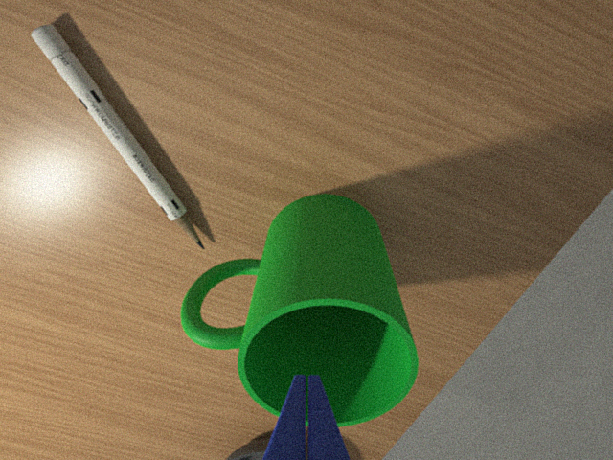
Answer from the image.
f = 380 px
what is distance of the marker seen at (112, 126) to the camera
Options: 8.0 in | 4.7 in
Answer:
8.0 in
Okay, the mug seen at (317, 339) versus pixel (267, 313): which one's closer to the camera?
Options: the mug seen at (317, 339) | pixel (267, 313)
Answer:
pixel (267, 313)
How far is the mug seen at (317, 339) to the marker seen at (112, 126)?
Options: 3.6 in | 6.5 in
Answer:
6.5 in
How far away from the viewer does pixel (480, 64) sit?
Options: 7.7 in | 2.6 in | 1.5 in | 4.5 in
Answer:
7.7 in
